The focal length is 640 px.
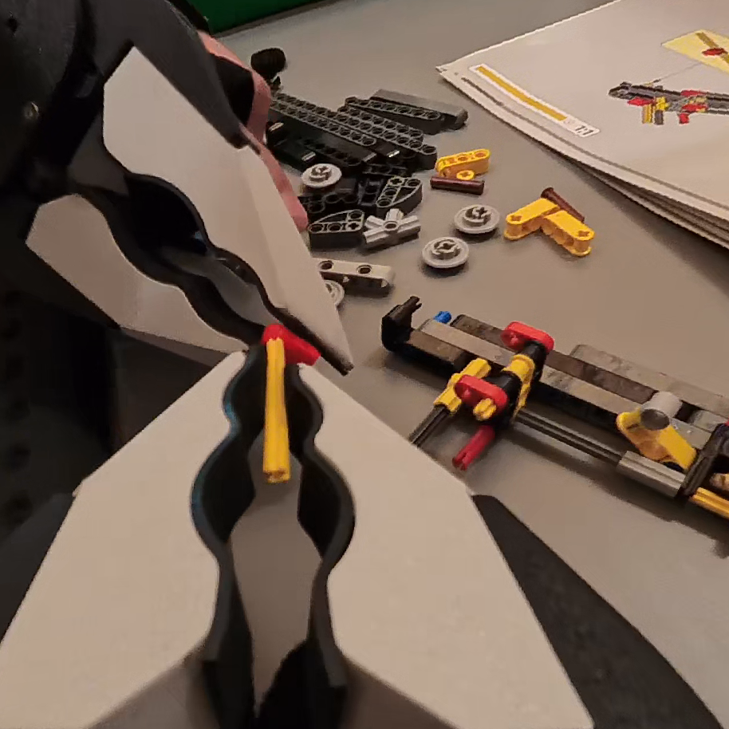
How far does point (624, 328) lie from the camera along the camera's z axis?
0.240m

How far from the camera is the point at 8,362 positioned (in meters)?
0.222

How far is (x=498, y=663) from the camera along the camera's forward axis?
7.0 cm

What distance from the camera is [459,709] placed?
0.209 ft

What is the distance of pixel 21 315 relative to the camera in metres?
0.240

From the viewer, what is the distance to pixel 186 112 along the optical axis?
17.4 centimetres

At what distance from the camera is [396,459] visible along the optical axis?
0.103 meters
